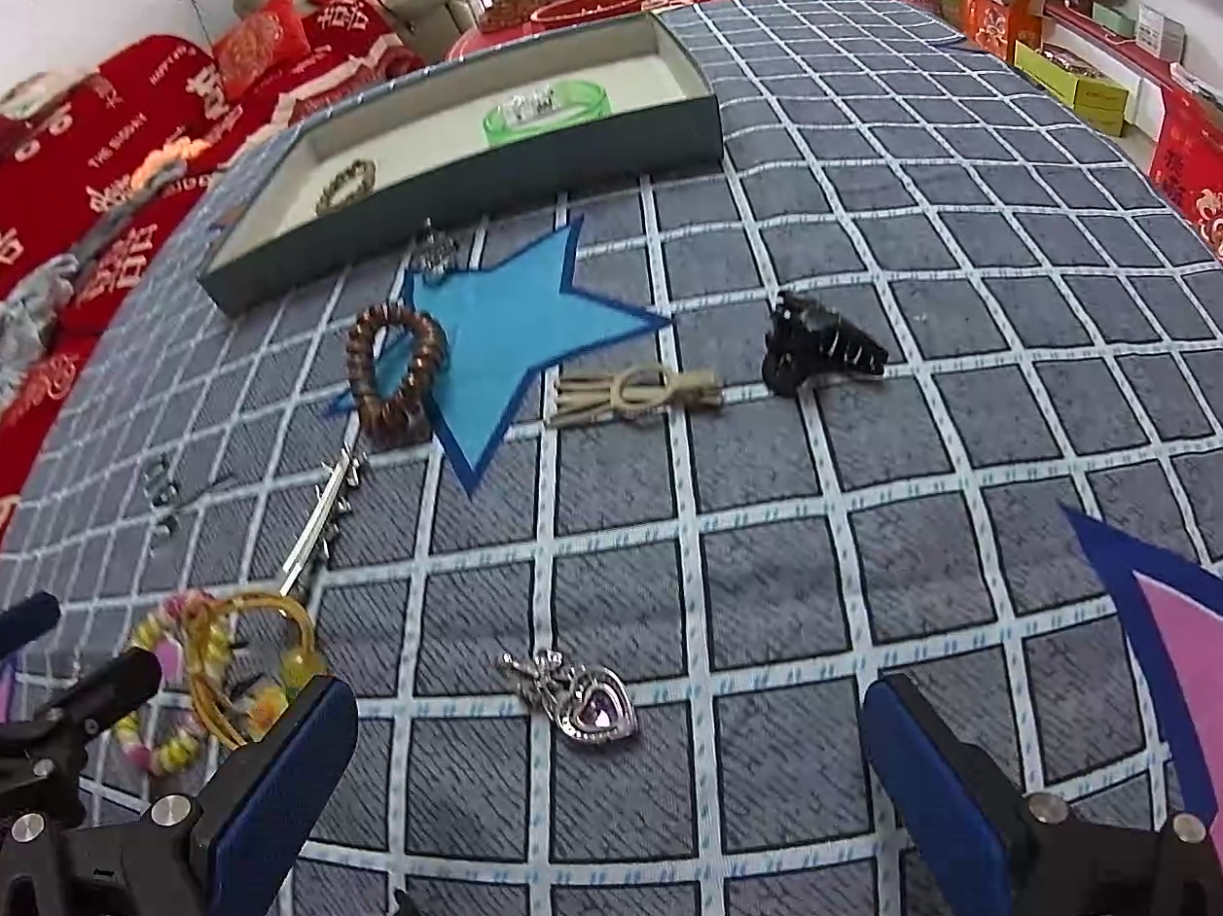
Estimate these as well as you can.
[INFO] the silver charm at (582, 700) - width (mm): 16
[INFO] camera range to the silver charm at (582, 700) (mm): 137
[INFO] the silver charm at (582, 700) to the tray at (419, 130) straight line (mm): 409
[INFO] the tray at (419, 130) z distance from camera (mm): 355
